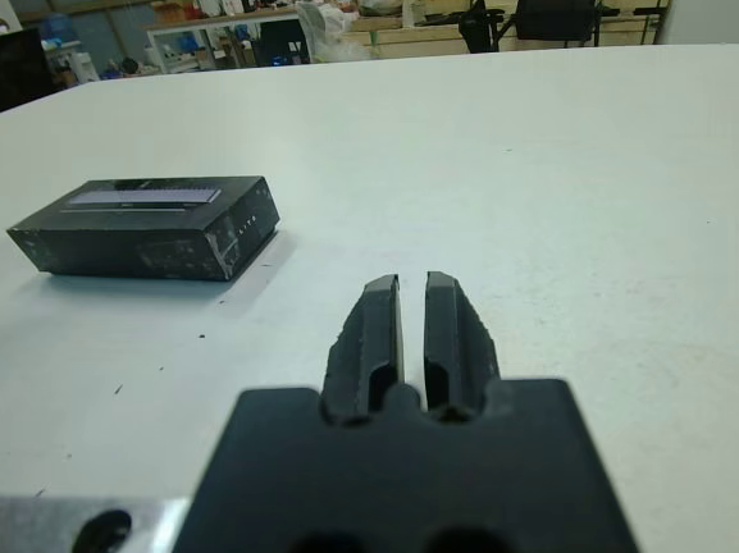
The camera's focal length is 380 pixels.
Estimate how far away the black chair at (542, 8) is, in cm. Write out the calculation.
Actual size ≈ 70.2 cm
Edge pixels: (466, 13), (605, 5)
Apparent size = √((605 − 466)² + (13 − 5)²) = 139 px
Distance = focal length × actual size / apparent size = 380 × 70.2 / 139 = 191.9 cm
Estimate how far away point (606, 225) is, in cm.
18.5
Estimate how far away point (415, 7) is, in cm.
262.3
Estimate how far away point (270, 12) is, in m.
3.020
